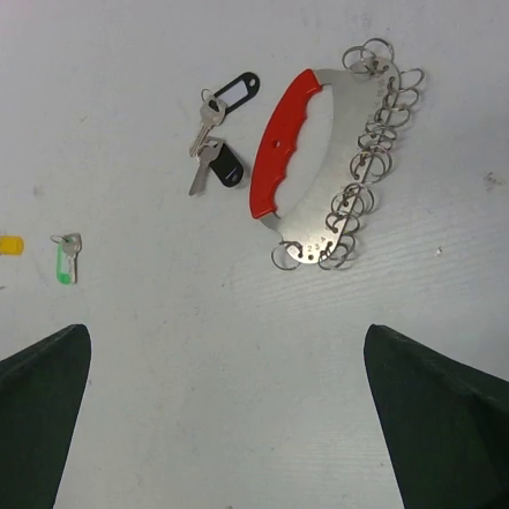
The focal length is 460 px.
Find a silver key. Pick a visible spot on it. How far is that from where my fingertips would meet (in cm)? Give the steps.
Where the fingertips would meet: pixel (226, 332), depth ≈ 14.9 cm
Silver key: pixel (210, 115), depth ≈ 38.6 cm
Ahead = object depth - fingertip depth = 38.6 - 14.9 = 23.7 cm
Right of the fingertips ≈ -1.8 cm
Down from the fingertips ≈ -15.5 cm
Distance = sqrt(ahead^2 + right^2 + down^2) = sqrt(23.7^2 + (-1.8)^2 + (-15.5)^2) = 28.4 cm
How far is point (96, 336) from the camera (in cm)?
46.0
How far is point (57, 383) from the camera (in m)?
0.120
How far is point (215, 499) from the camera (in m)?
0.380
